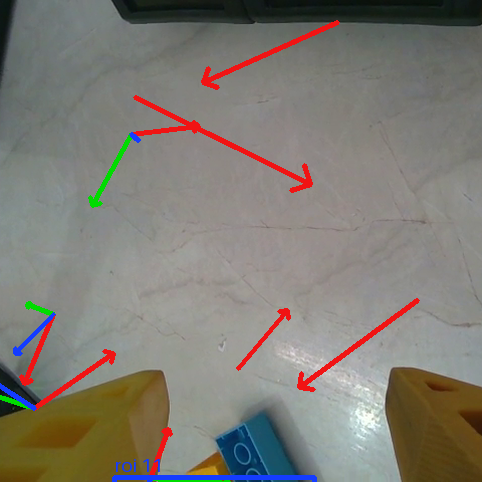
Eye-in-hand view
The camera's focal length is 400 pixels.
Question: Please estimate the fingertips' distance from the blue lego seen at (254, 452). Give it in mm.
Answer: 175mm

